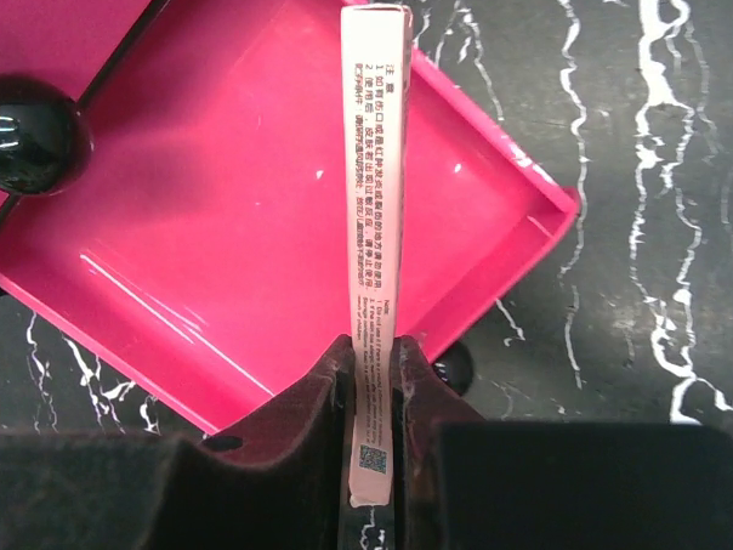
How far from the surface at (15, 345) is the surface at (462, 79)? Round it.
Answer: 0.32 m
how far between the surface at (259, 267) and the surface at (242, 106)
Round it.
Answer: 0.07 m
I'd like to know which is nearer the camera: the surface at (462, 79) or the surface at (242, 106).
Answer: The surface at (242, 106)
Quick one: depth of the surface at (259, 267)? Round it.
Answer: 0.23 m
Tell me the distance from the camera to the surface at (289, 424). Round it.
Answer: 0.08 m
